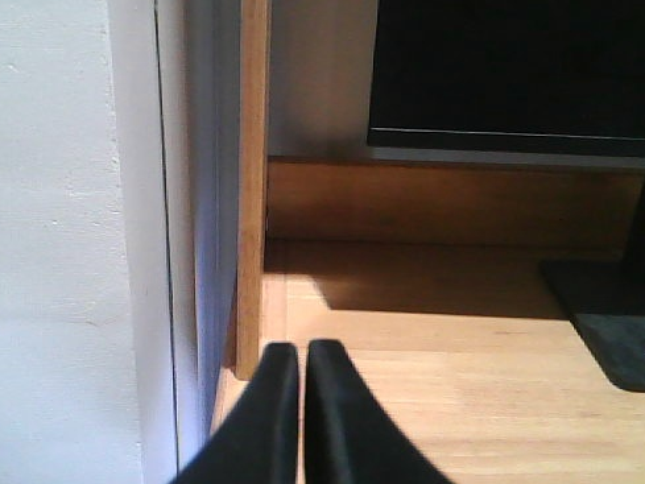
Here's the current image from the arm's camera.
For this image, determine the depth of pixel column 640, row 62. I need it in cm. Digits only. 41.6
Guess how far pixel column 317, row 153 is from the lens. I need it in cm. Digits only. 62.5
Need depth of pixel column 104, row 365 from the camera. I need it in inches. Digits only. 15.6
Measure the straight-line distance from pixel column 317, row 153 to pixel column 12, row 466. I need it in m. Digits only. 0.362
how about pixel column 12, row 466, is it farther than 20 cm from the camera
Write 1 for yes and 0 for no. 1
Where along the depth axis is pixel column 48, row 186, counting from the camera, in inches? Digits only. 13.4
